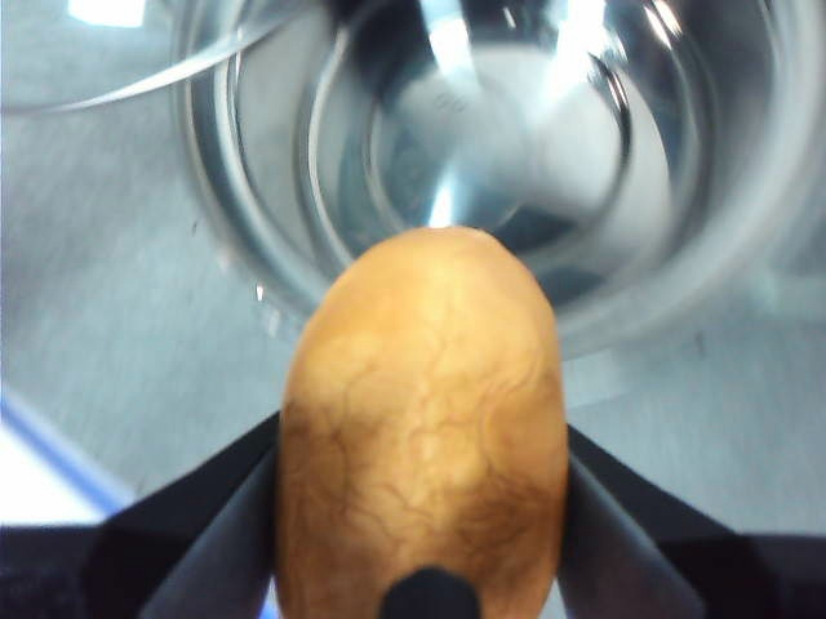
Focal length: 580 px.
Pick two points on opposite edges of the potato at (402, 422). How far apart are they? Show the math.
Actual span: about 4.7 cm
Endpoints: (282, 422), (564, 422)
Apparent span = 564 - 282 = 282 px
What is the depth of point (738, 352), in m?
0.311
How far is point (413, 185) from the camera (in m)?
0.316
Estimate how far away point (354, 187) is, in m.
0.320
